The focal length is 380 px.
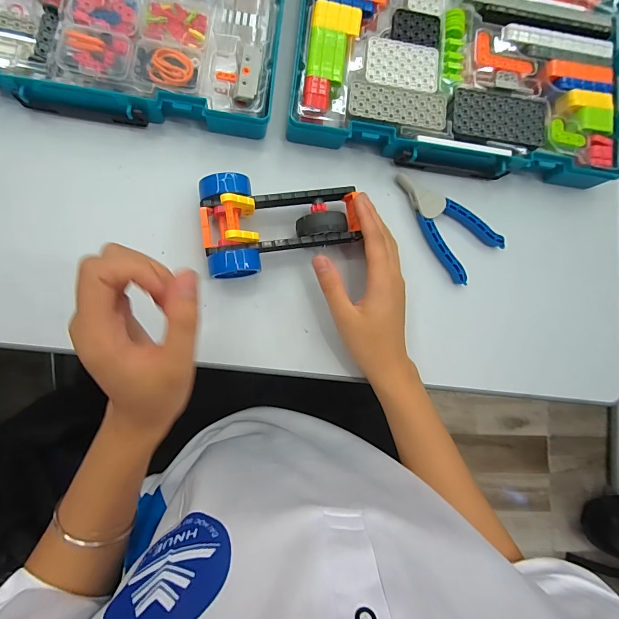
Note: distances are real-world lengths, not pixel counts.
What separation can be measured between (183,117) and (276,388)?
1.244 feet

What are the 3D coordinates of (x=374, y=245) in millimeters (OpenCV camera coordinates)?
(56, -59, 337)

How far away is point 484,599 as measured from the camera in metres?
0.225

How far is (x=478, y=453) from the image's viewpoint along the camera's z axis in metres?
1.132

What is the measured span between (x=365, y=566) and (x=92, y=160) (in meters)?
0.406

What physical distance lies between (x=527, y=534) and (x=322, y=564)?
3.860ft

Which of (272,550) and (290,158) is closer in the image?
(272,550)

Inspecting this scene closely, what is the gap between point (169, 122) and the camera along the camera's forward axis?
36.3cm

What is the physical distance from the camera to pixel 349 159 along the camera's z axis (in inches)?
15.77

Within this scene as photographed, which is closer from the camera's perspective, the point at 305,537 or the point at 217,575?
the point at 217,575

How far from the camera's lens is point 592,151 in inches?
16.71

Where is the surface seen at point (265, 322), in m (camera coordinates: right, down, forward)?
(-0.047, 0.011, 0.382)

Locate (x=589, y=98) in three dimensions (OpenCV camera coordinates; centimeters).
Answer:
(29.6, -22.8, 41.2)

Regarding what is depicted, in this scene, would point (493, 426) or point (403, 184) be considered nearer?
point (403, 184)

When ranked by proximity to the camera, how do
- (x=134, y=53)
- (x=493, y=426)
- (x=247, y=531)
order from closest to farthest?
(x=247, y=531), (x=134, y=53), (x=493, y=426)

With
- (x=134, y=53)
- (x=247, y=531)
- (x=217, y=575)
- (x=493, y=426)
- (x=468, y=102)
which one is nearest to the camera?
(x=217, y=575)

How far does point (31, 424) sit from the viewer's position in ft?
1.875

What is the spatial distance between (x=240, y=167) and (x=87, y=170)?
15.5 cm

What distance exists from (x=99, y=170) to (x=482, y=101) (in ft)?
1.307

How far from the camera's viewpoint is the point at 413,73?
1.235 ft

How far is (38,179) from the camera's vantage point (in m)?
0.336

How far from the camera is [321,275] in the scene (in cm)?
34.1

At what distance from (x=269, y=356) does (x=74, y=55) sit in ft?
1.134
